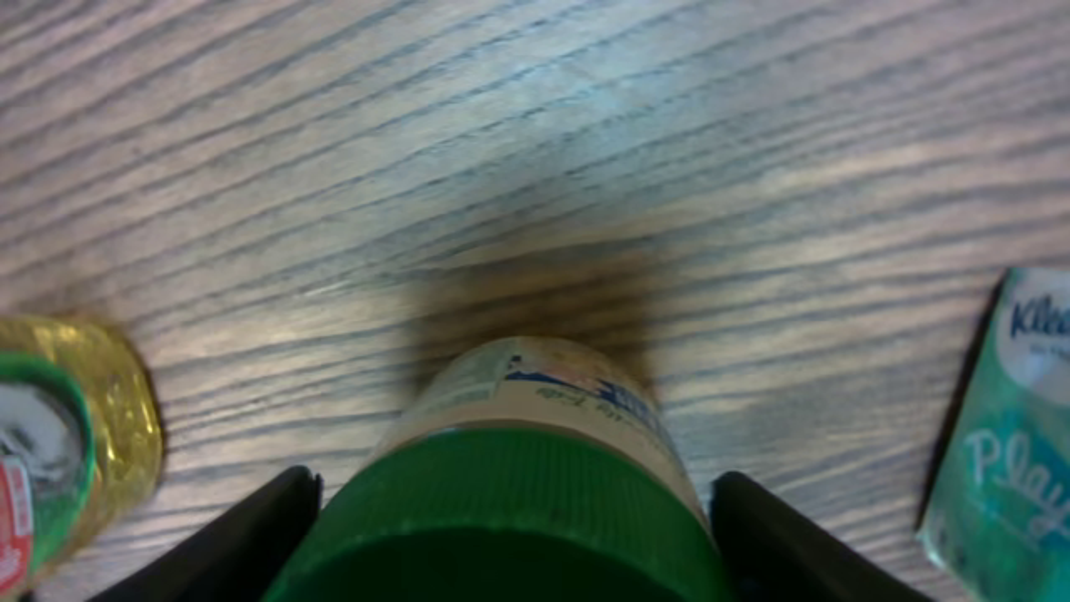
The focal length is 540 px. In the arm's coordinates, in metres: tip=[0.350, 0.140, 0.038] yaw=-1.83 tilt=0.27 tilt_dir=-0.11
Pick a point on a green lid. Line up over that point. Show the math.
Green lid: at (495, 515)
Going straight down, the gripper lands at: (537, 404)
Gap right in the picture ≈ -0.002 m
Gap up in the picture ≈ 0.018 m (as if seen from straight overhead; perspective puts the point's pixel below the landing spot)
Picture right, in the arm's axes = (cos(yaw), sin(yaw)) = (cos(-1.83), sin(-1.83)) = (-0.256, -0.967)
Picture up, in the arm's axes = (-sin(yaw), cos(yaw)) = (0.967, -0.256)
Move = gap right × picture right + gap up × picture up = -0.002 × (-0.256, -0.967) + 0.018 × (0.967, -0.256) = (0.018, -0.003) m
Target = tip + move = (0.350, 0.140) + (0.018, -0.003) = (0.368, 0.137) m
Length of the move = √(0.018² + (-0.003)²) = 0.018 m
Already lined up (within 0.02 m)? 0.018 < 0.02, so yes
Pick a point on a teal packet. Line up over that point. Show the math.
Teal packet: at (993, 534)
Going straight down, the gripper lands at: (537, 404)
Gap right in the picture ≈ 0.098 m
Gap up in the picture ≈ -0.017 m
Picture right, in the arm's axes = (cos(yaw), sin(yaw)) = (cos(-1.83), sin(-1.83)) = (-0.256, -0.967)
Picture up, in the arm's axes = (-sin(yaw), cos(yaw)) = (0.967, -0.256)
Move = gap right × picture right + gap up × picture up = 0.098 × (-0.256, -0.967) + (-0.017) × (0.967, -0.256) = (-0.042, -0.090) m
Target = tip + move = (0.350, 0.140) + (-0.042, -0.090) = (0.308, 0.050) m
Length of the move = √((-0.042)² + (-0.090)²) = 0.099 m
Already lined up (within 0.02 m)? 0.099 ≥ 0.02, so no
